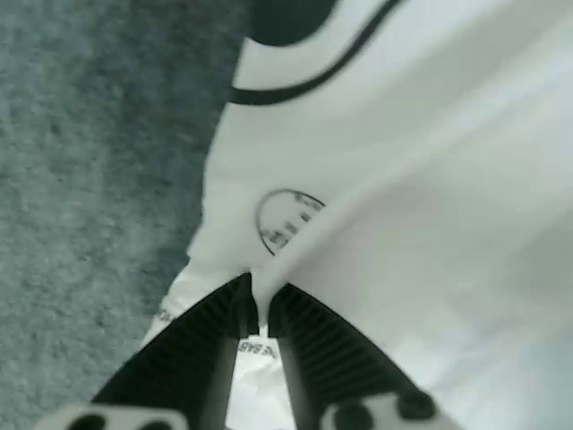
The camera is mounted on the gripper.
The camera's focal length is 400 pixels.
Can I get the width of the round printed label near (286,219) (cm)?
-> 2.3 cm
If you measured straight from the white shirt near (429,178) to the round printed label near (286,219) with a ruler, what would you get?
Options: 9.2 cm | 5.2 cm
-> 5.2 cm
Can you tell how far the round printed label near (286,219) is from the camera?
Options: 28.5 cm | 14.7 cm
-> 14.7 cm
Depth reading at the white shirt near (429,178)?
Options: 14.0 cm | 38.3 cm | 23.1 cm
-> 14.0 cm
